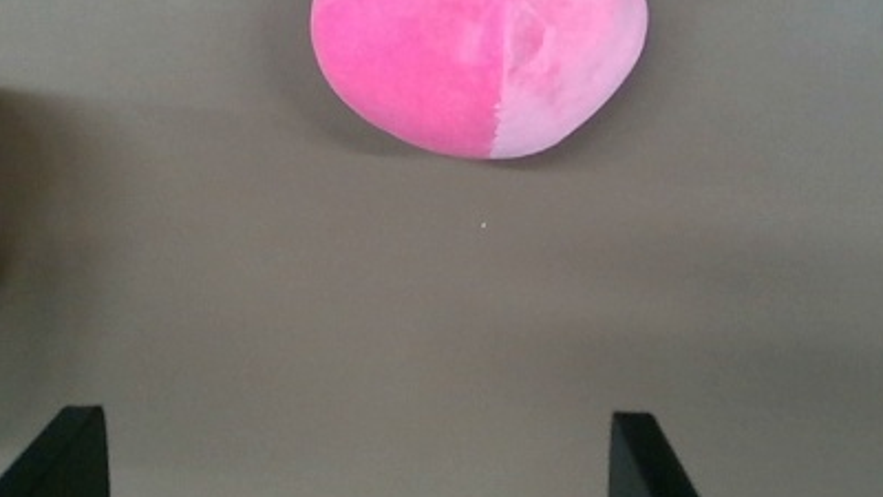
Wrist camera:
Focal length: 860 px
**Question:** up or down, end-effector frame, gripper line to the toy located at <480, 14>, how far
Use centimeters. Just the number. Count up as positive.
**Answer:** 8.3

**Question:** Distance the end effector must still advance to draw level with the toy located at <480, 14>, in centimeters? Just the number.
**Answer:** 26.7

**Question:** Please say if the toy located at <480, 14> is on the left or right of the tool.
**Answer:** right

